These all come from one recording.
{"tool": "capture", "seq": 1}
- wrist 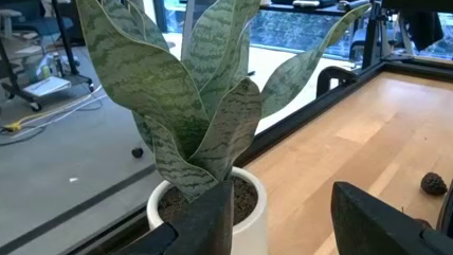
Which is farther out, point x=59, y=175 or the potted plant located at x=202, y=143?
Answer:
point x=59, y=175
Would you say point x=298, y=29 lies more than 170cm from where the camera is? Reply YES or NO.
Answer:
YES
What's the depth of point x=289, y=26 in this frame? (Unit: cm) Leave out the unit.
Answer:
347
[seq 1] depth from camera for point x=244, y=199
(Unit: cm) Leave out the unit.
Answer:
27
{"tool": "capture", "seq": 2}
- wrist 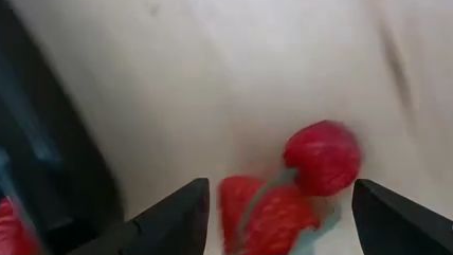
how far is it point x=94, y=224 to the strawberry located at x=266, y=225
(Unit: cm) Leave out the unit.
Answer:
5
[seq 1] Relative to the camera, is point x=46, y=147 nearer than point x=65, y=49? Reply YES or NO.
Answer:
YES
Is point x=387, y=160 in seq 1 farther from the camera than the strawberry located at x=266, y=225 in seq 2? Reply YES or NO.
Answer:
YES
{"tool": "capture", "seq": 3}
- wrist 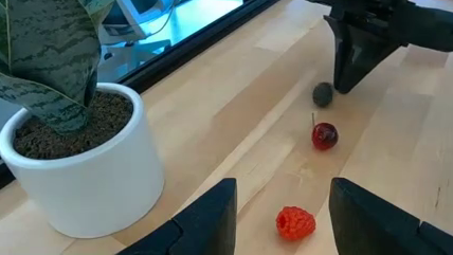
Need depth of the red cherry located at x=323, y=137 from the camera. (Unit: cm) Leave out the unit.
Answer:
29
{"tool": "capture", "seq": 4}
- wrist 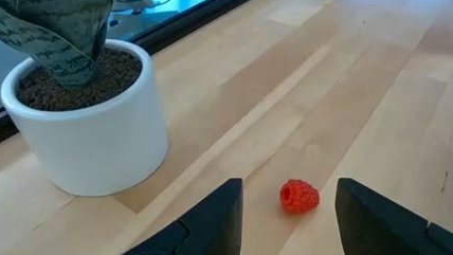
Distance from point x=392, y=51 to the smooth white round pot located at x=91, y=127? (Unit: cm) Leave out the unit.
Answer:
33
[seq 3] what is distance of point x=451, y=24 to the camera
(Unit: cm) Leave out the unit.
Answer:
25
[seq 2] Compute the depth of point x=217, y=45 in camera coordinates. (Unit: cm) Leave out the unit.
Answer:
11
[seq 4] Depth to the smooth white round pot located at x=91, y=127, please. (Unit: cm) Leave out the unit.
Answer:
21
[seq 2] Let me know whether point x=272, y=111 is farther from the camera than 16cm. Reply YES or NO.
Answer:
NO
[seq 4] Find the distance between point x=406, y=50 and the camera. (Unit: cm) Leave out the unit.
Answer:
38
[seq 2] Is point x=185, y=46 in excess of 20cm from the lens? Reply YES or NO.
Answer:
NO
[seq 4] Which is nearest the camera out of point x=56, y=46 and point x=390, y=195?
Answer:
point x=56, y=46
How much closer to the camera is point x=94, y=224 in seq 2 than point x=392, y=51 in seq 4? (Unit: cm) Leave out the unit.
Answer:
28
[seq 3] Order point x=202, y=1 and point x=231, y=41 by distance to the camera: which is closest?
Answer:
point x=231, y=41
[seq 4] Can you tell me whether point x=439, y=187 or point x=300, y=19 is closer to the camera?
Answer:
point x=439, y=187
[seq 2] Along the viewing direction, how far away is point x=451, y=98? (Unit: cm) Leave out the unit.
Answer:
9
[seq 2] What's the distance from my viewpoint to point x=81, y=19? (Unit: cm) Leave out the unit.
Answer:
13
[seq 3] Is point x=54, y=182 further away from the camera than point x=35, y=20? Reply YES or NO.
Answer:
YES
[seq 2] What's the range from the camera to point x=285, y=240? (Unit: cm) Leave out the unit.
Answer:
9
